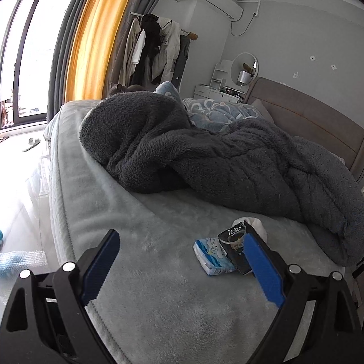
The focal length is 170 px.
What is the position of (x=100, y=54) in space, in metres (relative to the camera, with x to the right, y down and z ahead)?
(-0.815, -1.288, 1.236)

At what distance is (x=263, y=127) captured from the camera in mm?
480

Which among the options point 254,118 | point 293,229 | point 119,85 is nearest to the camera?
point 293,229

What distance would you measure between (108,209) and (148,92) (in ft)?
0.840

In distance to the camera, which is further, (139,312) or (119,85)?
(119,85)

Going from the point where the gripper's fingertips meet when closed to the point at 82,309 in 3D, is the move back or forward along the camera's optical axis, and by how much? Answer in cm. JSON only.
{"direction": "back", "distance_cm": 8.5}

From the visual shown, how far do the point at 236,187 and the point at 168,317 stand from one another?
0.880 feet

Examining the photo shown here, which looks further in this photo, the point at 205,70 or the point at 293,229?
the point at 205,70

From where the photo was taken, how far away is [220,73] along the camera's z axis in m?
2.204

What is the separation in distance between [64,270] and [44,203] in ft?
3.077

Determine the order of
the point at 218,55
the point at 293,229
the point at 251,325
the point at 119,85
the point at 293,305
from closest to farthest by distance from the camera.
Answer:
the point at 293,305 < the point at 251,325 < the point at 293,229 < the point at 119,85 < the point at 218,55

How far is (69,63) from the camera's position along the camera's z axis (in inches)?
42.22

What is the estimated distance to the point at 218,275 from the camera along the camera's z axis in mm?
206

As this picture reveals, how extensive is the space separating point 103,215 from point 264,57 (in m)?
2.572

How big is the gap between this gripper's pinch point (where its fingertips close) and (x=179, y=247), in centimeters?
11.6

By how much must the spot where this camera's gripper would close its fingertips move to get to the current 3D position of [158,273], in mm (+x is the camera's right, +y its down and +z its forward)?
(-27, 74, 59)

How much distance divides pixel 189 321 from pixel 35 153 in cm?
154.8

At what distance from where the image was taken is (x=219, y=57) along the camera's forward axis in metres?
2.141

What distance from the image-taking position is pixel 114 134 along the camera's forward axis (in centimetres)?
29.9

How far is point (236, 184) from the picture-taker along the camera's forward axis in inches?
13.32

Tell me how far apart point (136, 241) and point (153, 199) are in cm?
10.9

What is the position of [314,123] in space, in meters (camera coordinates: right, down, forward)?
(1.371, -0.613, 1.321)

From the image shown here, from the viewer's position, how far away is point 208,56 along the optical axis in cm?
206.2

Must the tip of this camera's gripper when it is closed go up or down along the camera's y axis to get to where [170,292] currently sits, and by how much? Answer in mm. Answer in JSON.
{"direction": "down", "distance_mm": 90}

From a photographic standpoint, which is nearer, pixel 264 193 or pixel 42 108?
pixel 264 193

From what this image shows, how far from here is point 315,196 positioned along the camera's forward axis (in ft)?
1.074

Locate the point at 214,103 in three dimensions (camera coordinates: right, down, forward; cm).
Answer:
(18.7, -45.0, 91.3)
